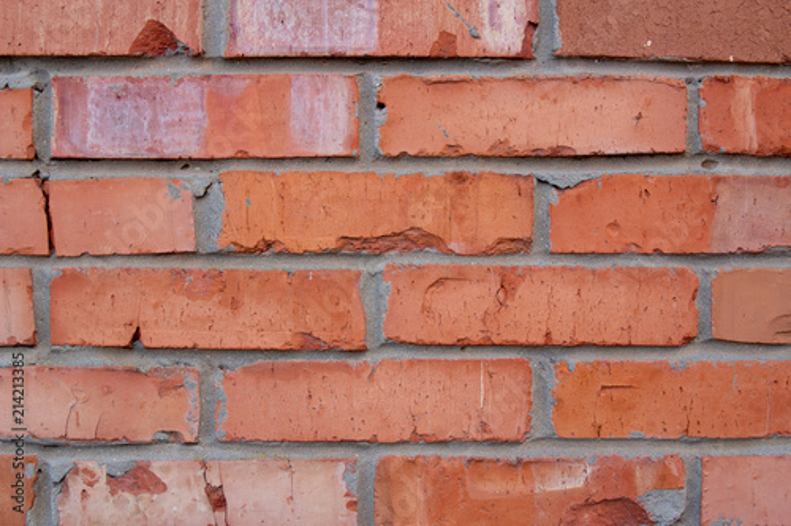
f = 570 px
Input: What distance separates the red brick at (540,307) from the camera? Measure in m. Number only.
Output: 0.459
